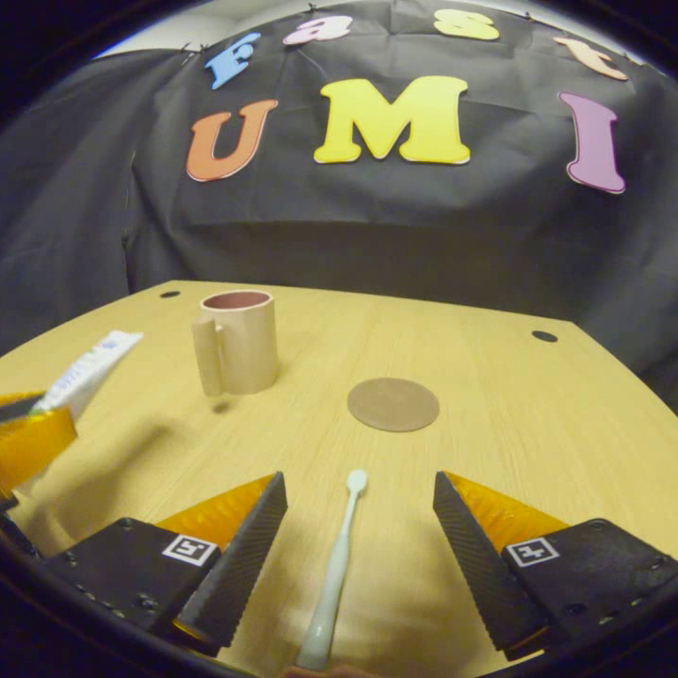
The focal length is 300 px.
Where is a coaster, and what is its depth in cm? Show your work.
Location: (393, 404)
Edge pixels: (347, 404), (439, 404)
Span in pixels = 439 − 347 = 92 px
Real span ≈ 9.7 cm
Distance = focal length × real span ÷ span in pixels = 300 × 9.7 ÷ 92 = 31.6 cm
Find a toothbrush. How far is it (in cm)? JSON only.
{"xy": [334, 574], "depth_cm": 12.4}
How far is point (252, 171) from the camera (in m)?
0.634
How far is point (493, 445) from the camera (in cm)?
25.0
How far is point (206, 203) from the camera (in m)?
0.695
